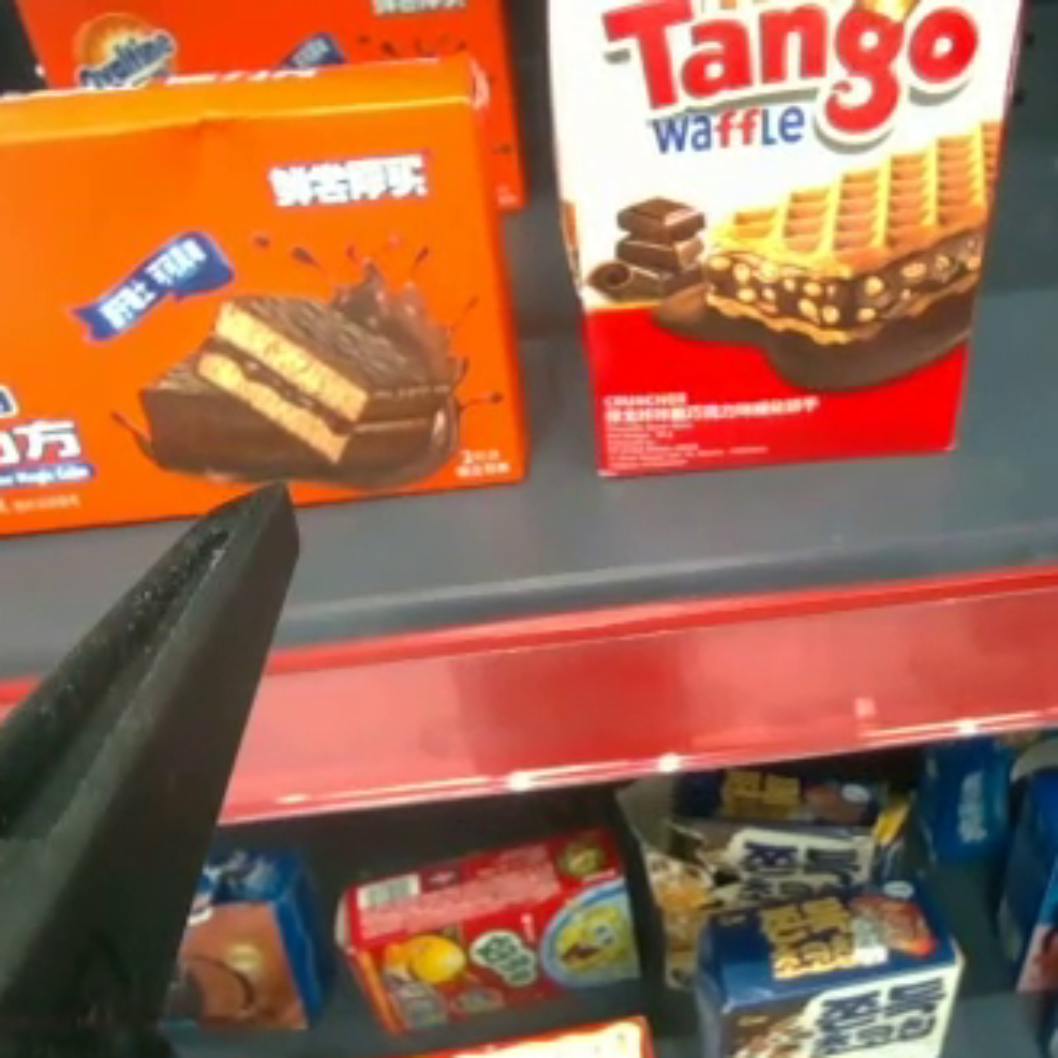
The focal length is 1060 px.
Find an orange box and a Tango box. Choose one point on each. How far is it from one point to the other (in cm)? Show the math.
Orange box: at (107, 307), depth: about 24.8 cm
Tango box: at (783, 226), depth: about 24.6 cm
Gap in the image plane: about 16.1 cm
Depth gap = 24.8 - 24.6 = 0.2 cm
Straight-line distance = sqrt(gap in the image plane^2 + depth gap^2) = sqrt(16.1^2 + 0.2^2) = 16.1 cm
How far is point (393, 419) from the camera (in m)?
0.273
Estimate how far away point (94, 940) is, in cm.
7.8
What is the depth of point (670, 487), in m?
0.286
